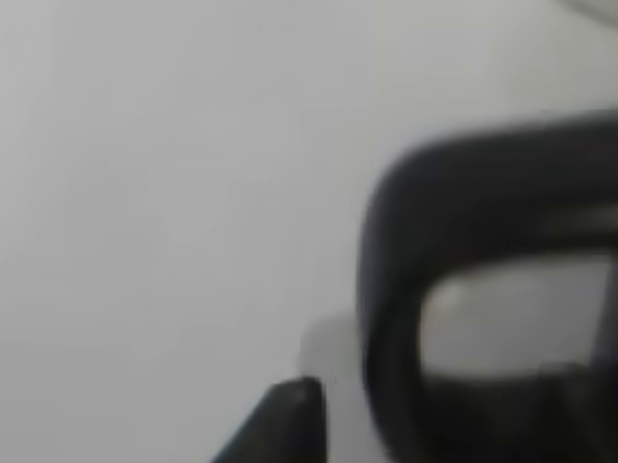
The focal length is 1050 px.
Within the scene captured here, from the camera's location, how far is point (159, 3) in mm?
227

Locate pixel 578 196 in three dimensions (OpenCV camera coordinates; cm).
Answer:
(2.3, -0.3, 8.8)

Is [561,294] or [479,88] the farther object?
[479,88]

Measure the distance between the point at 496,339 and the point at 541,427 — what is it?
49mm

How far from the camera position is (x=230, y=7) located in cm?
22.2

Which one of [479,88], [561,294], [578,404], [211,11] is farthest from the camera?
[211,11]

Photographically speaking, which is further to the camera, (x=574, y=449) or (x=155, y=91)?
(x=155, y=91)

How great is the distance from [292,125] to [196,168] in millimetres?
20

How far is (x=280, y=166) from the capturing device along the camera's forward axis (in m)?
0.191

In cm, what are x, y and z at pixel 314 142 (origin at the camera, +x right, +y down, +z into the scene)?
(0.1, -1.6, 19.4)

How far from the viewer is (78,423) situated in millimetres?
163

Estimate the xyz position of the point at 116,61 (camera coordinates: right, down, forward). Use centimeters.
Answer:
(-3.8, -3.5, 21.6)

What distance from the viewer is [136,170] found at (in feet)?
0.641

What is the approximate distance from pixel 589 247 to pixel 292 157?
0.108 meters

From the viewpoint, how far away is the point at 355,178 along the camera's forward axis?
186mm

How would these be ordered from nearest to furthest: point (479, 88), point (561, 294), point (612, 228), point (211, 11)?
point (612, 228)
point (561, 294)
point (479, 88)
point (211, 11)

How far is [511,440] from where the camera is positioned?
0.117 metres

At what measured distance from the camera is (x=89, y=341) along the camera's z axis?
0.564ft

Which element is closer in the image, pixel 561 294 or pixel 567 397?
pixel 567 397

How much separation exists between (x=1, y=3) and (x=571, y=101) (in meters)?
0.125

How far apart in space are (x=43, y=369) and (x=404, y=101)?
79mm

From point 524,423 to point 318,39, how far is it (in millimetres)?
114

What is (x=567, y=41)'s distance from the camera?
0.663ft
